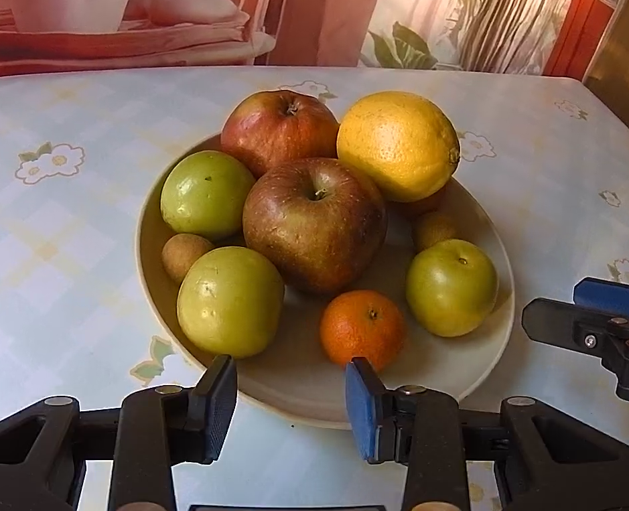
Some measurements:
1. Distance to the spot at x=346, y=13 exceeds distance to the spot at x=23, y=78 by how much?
181 mm
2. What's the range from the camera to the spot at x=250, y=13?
468 mm
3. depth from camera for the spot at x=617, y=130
485 mm
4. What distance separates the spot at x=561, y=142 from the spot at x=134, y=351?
409 mm
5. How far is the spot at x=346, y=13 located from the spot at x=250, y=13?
114 mm
